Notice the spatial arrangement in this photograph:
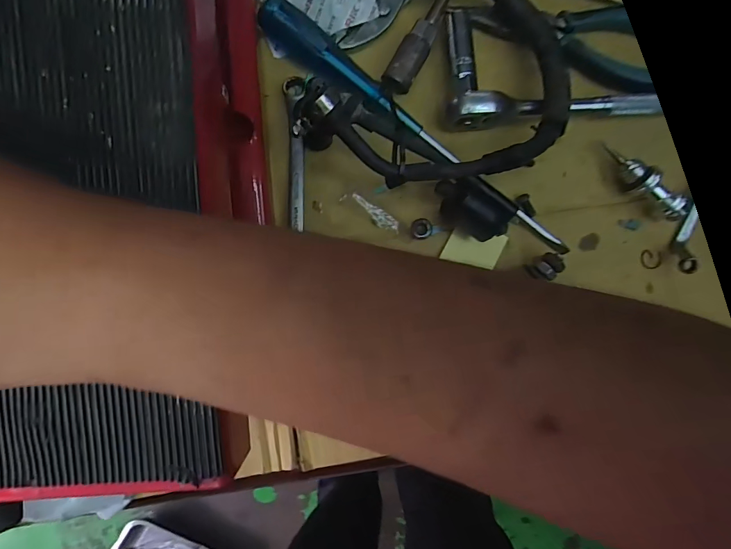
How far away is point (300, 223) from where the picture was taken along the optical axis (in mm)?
315

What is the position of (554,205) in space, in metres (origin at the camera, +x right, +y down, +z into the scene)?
(0.160, -0.058, 0.345)

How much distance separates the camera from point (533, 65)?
32.1cm

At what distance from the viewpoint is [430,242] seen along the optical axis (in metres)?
0.326

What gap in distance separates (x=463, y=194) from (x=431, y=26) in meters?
0.131

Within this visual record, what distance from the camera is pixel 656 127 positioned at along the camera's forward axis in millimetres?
327

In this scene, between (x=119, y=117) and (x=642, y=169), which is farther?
(x=642, y=169)

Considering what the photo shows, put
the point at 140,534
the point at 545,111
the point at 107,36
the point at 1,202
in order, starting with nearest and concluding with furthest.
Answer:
the point at 1,202 < the point at 107,36 < the point at 545,111 < the point at 140,534

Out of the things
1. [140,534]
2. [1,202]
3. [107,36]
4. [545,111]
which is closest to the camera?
[1,202]

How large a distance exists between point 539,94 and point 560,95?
0.015 meters

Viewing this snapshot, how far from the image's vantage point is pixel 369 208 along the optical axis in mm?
315

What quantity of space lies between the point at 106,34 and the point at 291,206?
0.171 metres

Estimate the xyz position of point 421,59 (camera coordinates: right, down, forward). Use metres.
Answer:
(0.042, -0.162, 0.307)

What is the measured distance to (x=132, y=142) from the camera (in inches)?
6.14

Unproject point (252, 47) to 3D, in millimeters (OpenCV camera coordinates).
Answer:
(-78, -156, 280)

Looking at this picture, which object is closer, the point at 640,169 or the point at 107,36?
the point at 107,36

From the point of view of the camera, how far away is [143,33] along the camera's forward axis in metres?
0.154

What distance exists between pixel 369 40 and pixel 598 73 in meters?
0.182

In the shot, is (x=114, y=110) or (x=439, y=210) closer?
(x=114, y=110)

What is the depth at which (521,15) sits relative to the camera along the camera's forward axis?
0.300 m

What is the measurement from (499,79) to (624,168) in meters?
0.123

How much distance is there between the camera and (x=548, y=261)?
0.320 metres

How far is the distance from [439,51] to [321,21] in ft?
0.304
